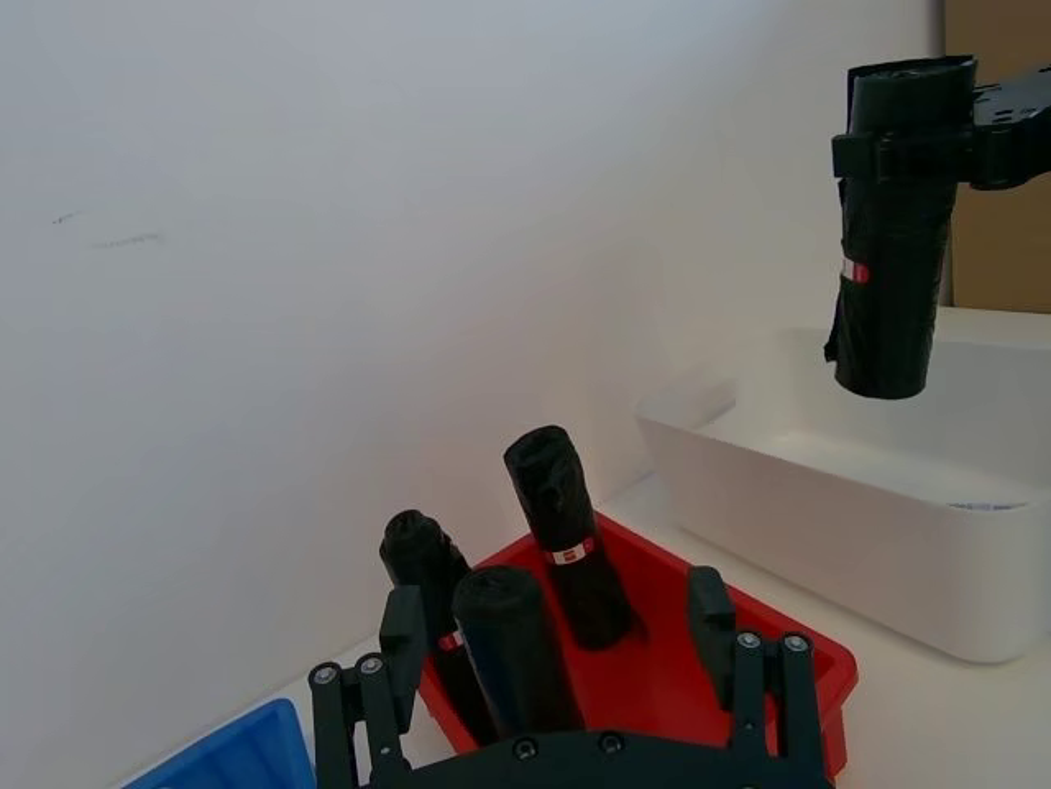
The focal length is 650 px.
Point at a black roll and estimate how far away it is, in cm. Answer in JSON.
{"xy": [542, 461], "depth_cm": 39.6}
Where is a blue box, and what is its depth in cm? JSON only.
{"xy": [257, 752], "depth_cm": 38.9}
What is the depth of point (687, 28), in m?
0.586
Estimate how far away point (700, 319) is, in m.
0.658
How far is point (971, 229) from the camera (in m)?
0.784
